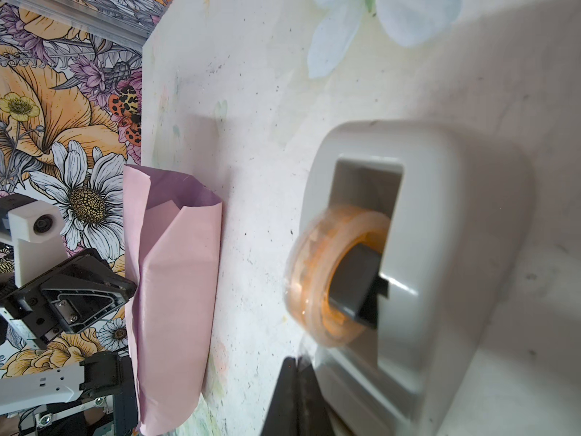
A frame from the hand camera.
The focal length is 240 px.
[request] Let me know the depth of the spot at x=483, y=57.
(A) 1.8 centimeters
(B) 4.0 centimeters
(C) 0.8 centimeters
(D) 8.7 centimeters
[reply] D
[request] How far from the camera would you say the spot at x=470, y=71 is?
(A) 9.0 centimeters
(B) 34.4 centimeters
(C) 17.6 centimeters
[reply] A
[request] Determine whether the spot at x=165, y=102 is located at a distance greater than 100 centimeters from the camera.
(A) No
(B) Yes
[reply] A
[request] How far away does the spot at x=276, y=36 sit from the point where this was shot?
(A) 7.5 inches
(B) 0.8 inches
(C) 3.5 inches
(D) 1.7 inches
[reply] A
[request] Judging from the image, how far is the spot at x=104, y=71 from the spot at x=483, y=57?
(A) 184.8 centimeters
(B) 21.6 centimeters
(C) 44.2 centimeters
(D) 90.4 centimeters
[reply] D
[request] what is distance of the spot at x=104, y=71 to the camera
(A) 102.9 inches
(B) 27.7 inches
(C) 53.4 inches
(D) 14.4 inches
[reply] B
